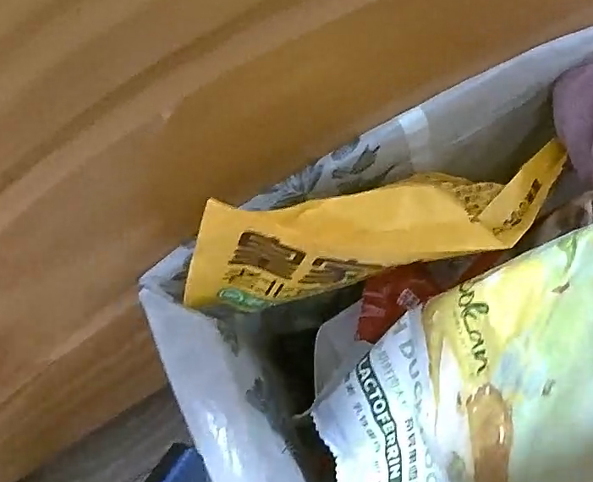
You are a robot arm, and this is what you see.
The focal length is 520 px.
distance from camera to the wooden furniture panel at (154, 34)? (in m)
Approximately 0.103 m

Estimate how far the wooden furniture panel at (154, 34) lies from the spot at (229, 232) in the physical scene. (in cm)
Approximately 5.9 cm

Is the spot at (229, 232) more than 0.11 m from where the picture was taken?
Yes

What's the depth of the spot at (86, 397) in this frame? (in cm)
Approximately 24.8 cm

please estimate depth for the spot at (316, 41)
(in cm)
Approximately 12.8 cm

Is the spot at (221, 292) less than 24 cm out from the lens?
Yes

